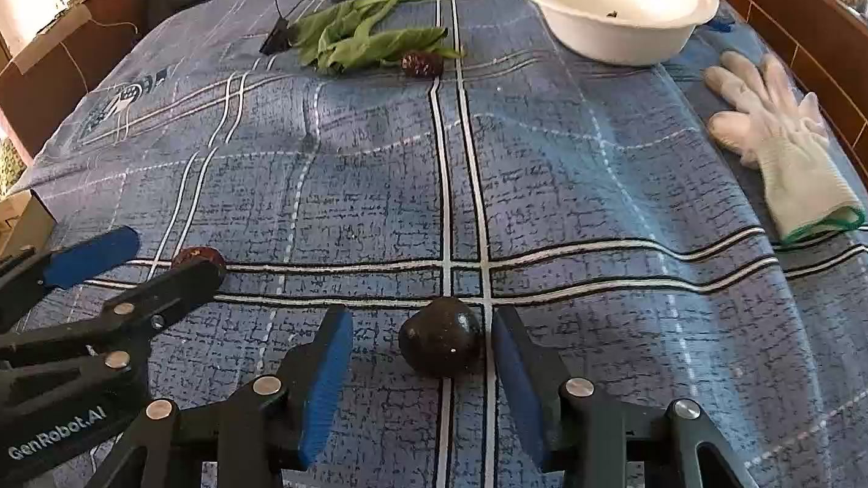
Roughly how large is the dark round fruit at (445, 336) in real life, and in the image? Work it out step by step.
Physical span ≈ 2.6 cm
Endpoints: (408, 364), (474, 316)
Apparent span = sqrt((474 - 408)^2 + (364 - 316)^2) = 82 px
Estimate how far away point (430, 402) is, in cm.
11.1
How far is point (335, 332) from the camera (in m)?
0.10
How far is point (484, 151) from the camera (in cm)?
16.4
